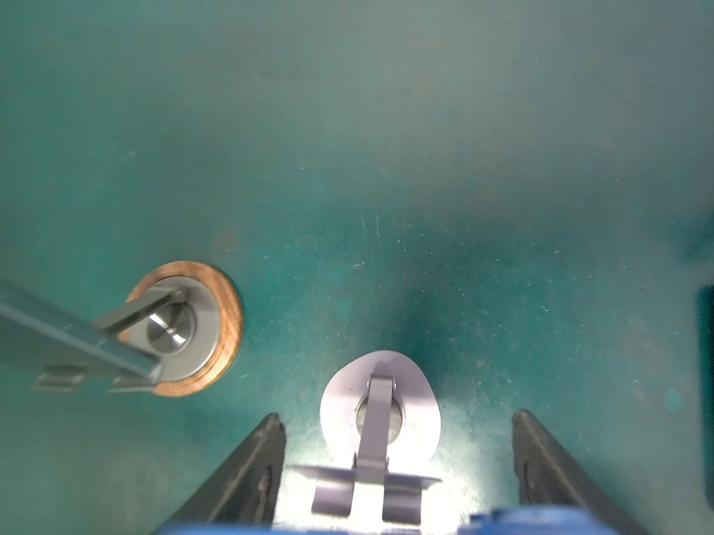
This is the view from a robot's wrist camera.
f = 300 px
If I'm looking through this camera, how far away is pixel column 618, row 257?
(a) 39 cm (b) 154 cm (c) 77 cm (d) 20 cm
=> d
Tell me the distance from the camera to pixel column 342, row 113.
(a) 25 cm (b) 16 cm
=> a
closest to cam between pixel column 561, row 478 and pixel column 271, row 233?
(a) pixel column 561, row 478 (b) pixel column 271, row 233
=> a
Now find how far pixel column 561, row 478 is from pixel column 217, row 212.
(a) 27 cm (b) 123 cm (c) 57 cm
=> a
Could you estimate how far pixel column 217, row 212 is from the camera?
(a) 52 cm (b) 26 cm
=> b
What's the z-distance of pixel column 537, row 340 from the camera?
(a) 5 cm (b) 10 cm (c) 20 cm (d) 2 cm
=> c
